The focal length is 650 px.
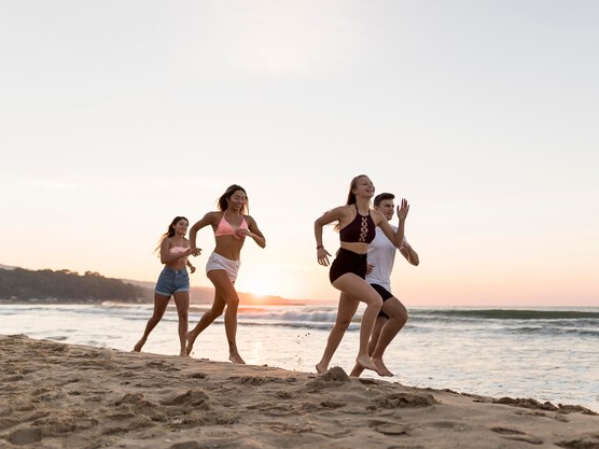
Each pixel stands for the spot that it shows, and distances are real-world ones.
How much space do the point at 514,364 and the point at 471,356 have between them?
1.45m

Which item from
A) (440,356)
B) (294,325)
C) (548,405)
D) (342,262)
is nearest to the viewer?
(548,405)

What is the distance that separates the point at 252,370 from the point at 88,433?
8.03 ft

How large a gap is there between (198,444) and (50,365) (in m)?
3.89

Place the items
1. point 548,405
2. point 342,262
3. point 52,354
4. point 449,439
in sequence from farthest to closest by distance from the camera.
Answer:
point 52,354
point 342,262
point 548,405
point 449,439

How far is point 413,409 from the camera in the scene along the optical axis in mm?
4165

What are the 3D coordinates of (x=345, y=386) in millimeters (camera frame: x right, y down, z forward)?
(342, 1208, 4848)

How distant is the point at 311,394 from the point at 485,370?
18.9 feet

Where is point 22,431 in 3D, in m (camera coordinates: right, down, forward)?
(-1.76, 1.32, 4.10)

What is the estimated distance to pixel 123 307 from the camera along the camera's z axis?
56573 mm

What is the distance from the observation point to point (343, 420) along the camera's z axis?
13.0 feet

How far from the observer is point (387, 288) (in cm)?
710

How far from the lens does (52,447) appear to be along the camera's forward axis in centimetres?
377

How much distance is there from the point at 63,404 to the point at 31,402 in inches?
10.9

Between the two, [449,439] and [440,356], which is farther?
[440,356]

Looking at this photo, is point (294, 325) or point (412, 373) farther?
point (294, 325)

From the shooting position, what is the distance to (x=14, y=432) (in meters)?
4.09

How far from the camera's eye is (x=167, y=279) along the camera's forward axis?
949cm

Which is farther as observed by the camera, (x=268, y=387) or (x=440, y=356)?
(x=440, y=356)

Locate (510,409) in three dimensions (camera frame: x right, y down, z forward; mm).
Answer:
(1344, 1184, 4156)

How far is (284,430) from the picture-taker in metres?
3.79

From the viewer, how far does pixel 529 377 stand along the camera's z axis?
8888mm

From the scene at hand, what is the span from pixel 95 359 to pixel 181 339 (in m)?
1.92
